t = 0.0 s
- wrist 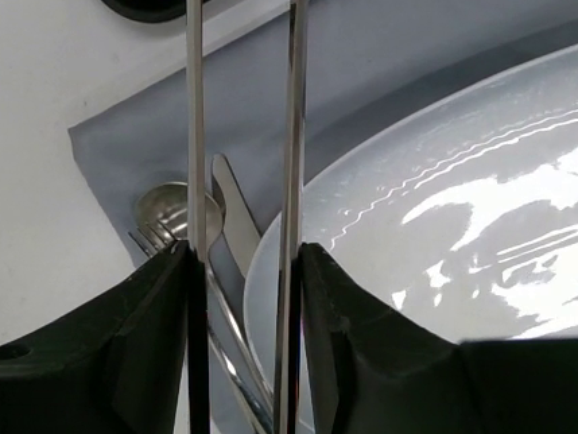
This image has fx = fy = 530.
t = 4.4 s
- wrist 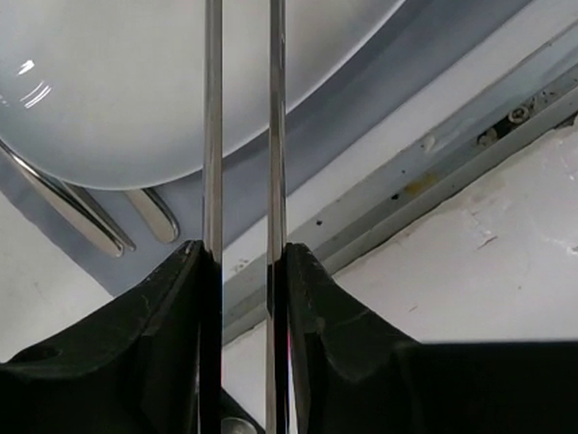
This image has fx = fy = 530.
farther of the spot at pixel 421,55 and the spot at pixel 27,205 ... the spot at pixel 27,205
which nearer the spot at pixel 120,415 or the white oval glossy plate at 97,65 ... the spot at pixel 120,415
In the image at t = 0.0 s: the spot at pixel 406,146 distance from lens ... 26 cm
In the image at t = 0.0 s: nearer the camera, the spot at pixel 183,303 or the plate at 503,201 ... the spot at pixel 183,303
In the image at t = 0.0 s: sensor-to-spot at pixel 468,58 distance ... 26 cm
